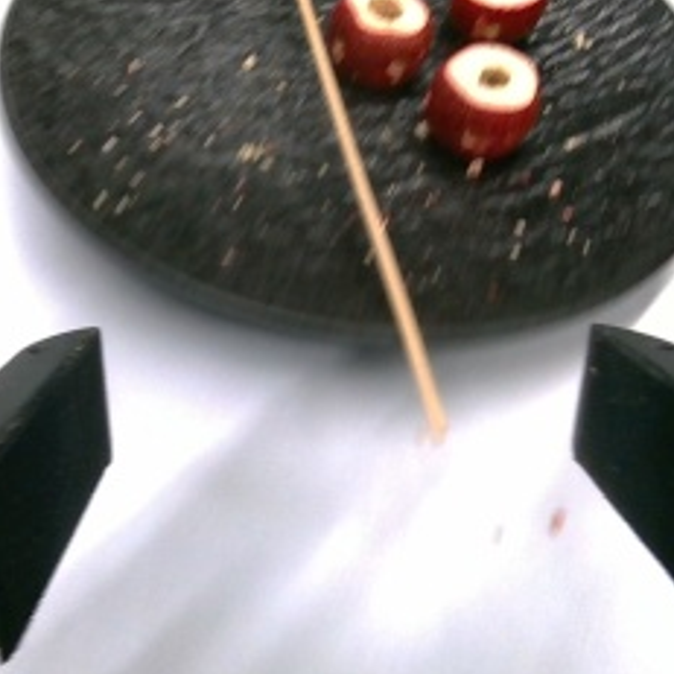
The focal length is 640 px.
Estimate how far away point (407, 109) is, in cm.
19.1
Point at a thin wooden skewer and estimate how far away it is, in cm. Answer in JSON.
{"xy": [392, 275], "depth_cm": 14.7}
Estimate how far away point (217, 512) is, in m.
0.137
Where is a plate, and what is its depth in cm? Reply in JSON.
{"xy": [161, 100], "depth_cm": 18.0}
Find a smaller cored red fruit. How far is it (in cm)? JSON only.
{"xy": [383, 13], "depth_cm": 19.0}
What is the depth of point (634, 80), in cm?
19.3
